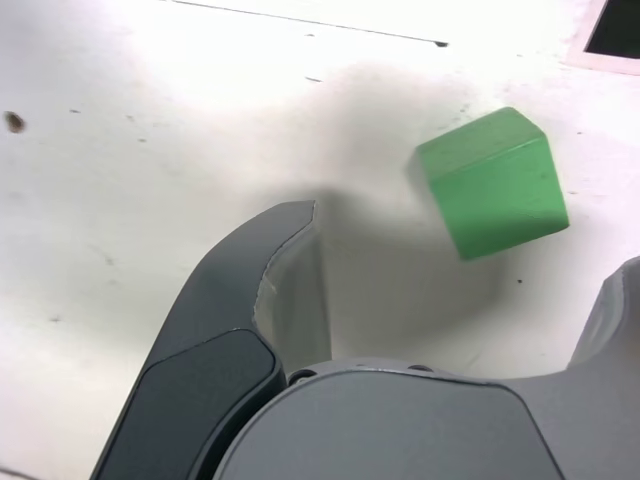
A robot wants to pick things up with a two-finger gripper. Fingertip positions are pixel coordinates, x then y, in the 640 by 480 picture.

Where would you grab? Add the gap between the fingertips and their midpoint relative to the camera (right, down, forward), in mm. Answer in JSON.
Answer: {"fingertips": [[410, 202], [560, 141]], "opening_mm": 63, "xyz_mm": [69, -28, 163]}

